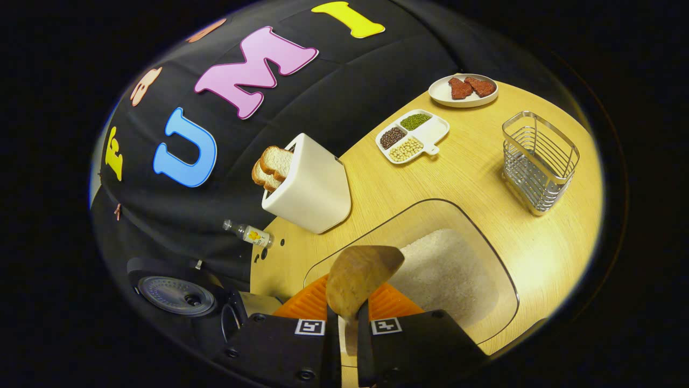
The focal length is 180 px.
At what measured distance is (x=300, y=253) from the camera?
16.72 inches

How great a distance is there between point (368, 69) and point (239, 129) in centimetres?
49.9

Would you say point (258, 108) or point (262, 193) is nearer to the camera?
point (258, 108)

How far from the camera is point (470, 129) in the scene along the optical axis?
25.1cm

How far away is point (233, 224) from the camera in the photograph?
1.574 ft

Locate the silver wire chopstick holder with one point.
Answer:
[539, 162]

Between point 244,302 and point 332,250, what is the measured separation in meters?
0.223

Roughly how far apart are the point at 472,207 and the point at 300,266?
399 millimetres

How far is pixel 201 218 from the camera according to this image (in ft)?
1.882

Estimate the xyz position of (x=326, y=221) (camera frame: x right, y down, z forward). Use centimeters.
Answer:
(-4.1, 5.7, 36.0)

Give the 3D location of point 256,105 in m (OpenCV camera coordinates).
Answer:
(-0.287, -0.336, 0.422)

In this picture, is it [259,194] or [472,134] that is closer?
[472,134]

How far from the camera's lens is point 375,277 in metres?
0.090

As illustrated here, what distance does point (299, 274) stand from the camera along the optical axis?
1.256 feet

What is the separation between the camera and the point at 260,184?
12.35 inches

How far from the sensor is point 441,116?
325 millimetres

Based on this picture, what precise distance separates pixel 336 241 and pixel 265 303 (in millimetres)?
221

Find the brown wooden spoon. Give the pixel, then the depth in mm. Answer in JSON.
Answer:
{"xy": [359, 280], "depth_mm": 88}

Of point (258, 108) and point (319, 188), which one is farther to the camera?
point (258, 108)
